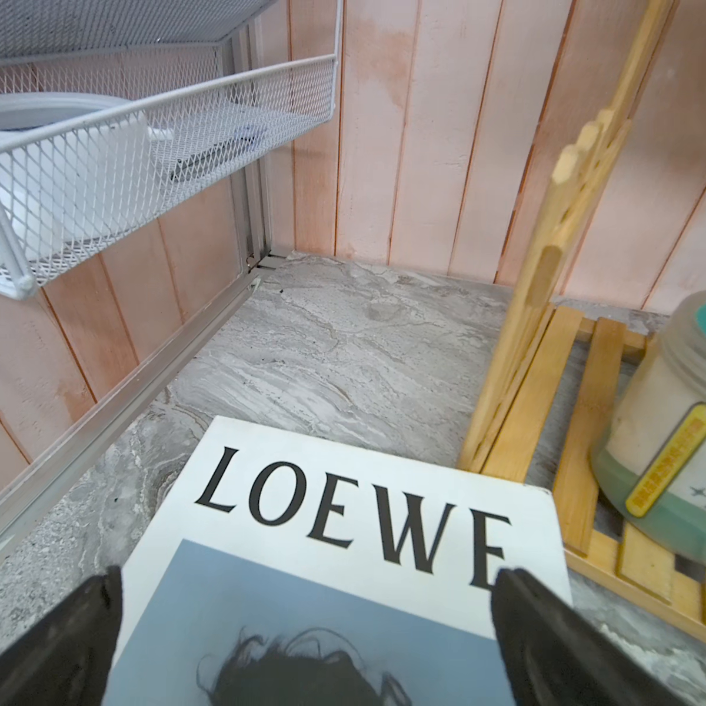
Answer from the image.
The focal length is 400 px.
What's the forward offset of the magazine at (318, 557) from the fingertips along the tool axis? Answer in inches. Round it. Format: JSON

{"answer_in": 2}

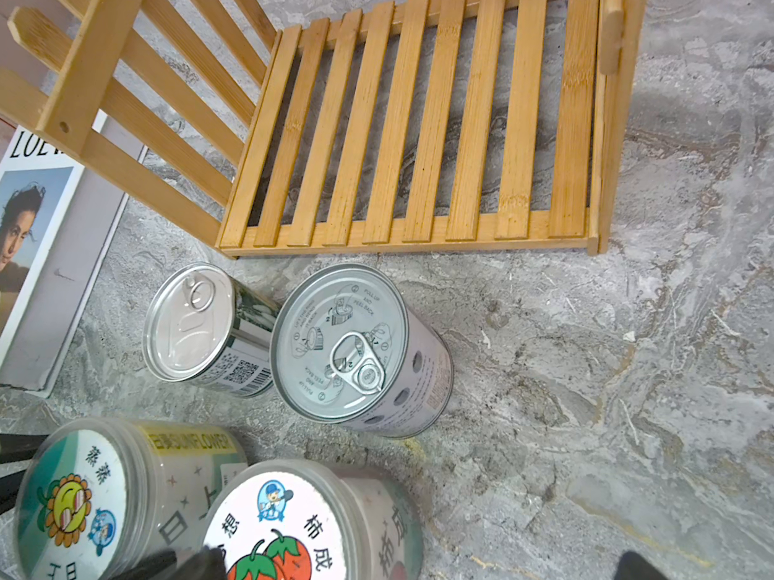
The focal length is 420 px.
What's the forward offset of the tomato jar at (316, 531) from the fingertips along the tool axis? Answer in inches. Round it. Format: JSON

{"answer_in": 2}

